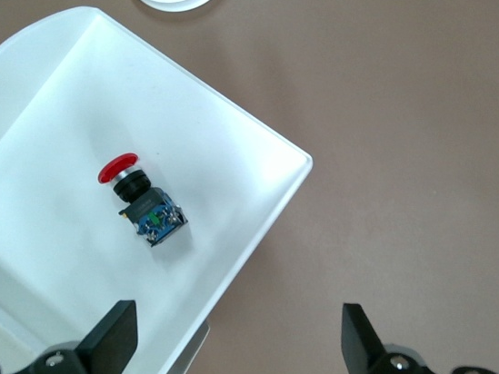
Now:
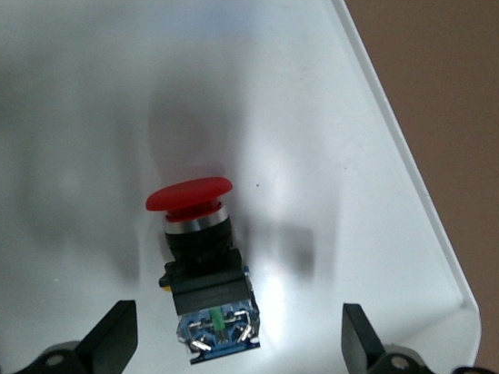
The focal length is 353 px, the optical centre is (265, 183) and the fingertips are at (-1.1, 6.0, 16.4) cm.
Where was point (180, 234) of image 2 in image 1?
[117, 183]
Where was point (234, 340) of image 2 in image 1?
[167, 225]
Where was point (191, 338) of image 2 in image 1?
[145, 234]
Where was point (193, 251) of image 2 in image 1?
[125, 189]
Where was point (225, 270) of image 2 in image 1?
[145, 191]
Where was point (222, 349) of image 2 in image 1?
[163, 233]
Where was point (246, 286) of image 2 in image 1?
[158, 194]
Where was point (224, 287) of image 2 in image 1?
[148, 199]
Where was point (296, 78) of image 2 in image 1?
[152, 93]
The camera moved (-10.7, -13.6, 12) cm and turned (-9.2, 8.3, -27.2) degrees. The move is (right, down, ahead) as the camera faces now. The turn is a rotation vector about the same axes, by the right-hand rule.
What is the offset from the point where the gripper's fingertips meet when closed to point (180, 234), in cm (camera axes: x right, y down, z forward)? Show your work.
Same point in image 1: (117, 183)
Lens distortion: small
Corrected for the turn = (117, 183) rotated by (9.2, -8.3, 27.2) degrees = (81, 38)
Parallax in y = 38 - 234 = -196 px
Pixels from centre = 38 - 183 = -145 px
Depth = (focal length * move down - pixels from centre * move ahead) / parallax = (353 * (-13.6) - (-145) * 12) / (-196) = (-4800.8 - (-1740)) / (-196) = -3060.8 / (-196) = 15.6 cm
Right of the camera = (x - centre x) * depth / focal length = (180 - 265) * 15.6 / 353 = -3.8 cm
Down from the camera = (y - centre y) * depth / focal length = (234 - 183) * 15.6 / 353 = 2.3 cm
Offset = (right, down, depth) - fingertips = (-3.8, 2.3, 15.6) - (-1.1, 6.0, 16.4) = (-2.7, -3.7, -0.8) cm
Is that point where the fingertips would close? no
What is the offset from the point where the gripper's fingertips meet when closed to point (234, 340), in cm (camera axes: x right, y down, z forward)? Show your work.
Same point in image 1: (167, 225)
Lens distortion: small
Corrected for the turn = (167, 225) rotated by (9.2, -8.3, 27.2) degrees = (115, 106)
Parallax in y = 106 - 340 = -234 px
Pixels from centre = 106 - 183 = -77 px
Depth = (focal length * move down - pixels from centre * move ahead) / parallax = (353 * (-13.6) - (-77) * 12) / (-234) = (-4800.8 - (-924)) / (-234) = -3876.8 / (-234) = 16.6 cm
Right of the camera = (x - centre x) * depth / focal length = (234 - 265) * 16.6 / 353 = -1.5 cm
Down from the camera = (y - centre y) * depth / focal length = (340 - 183) * 16.6 / 353 = 7.4 cm
Offset = (right, down, depth) - fingertips = (-1.5, 7.4, 16.6) - (-1.1, 6.0, 16.4) = (-0.4, 1.4, 0.2) cm
Is that point where the fingertips would close? maybe
